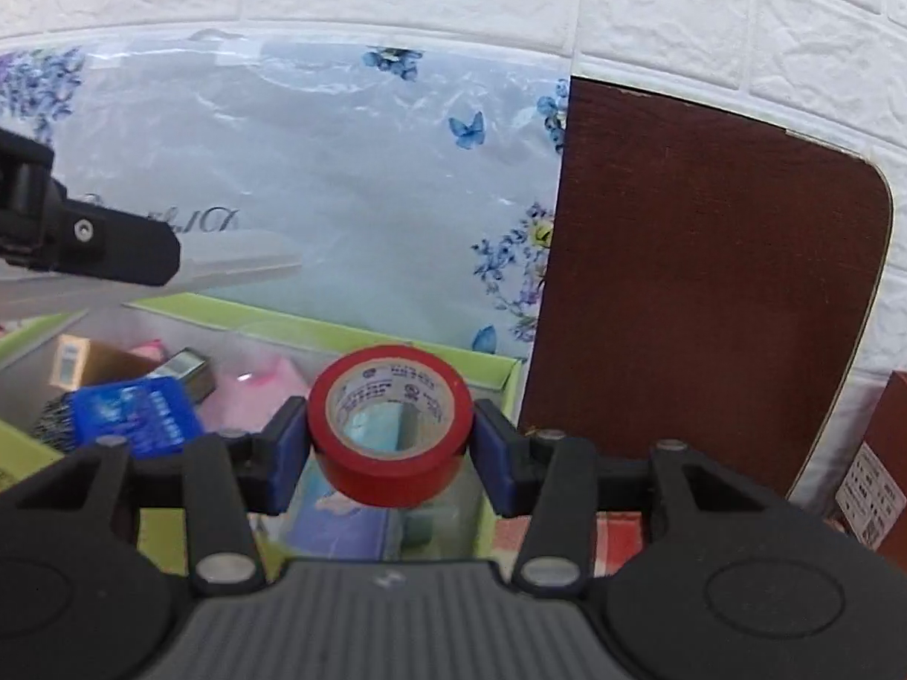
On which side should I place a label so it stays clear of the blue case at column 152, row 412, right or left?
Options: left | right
right
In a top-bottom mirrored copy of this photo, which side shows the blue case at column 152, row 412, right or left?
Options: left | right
left
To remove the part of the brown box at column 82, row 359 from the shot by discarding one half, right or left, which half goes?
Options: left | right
left
